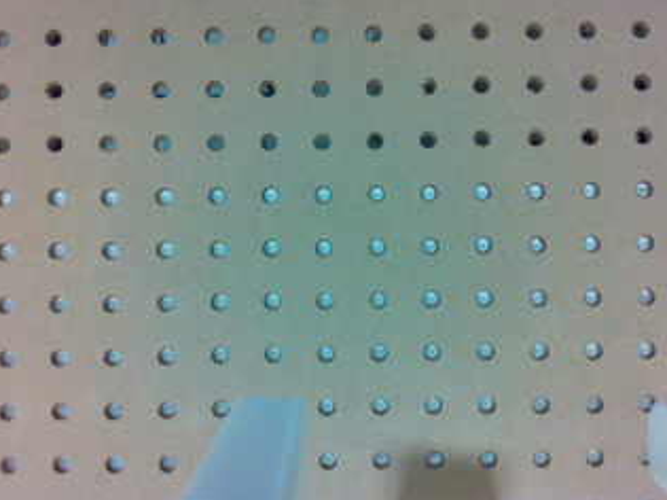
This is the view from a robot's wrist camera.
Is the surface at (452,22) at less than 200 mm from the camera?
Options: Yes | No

No

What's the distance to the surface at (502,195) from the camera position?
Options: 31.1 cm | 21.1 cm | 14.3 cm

31.1 cm

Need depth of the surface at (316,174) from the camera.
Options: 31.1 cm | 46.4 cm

31.1 cm

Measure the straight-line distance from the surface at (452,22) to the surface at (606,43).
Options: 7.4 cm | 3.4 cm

7.4 cm

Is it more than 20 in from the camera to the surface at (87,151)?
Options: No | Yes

No

